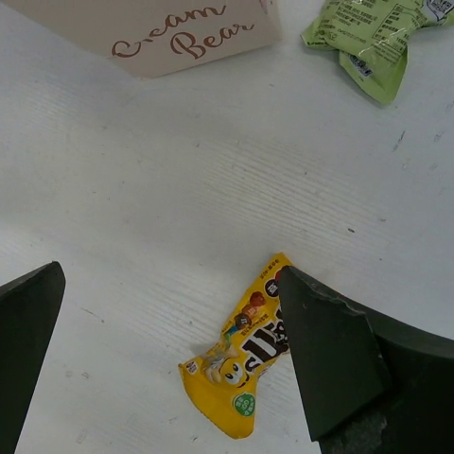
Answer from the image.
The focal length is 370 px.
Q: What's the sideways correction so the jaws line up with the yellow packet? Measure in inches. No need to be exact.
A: 1 in to the right to line up with the yellow packet.
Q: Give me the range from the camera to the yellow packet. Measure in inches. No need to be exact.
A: About 10 in.
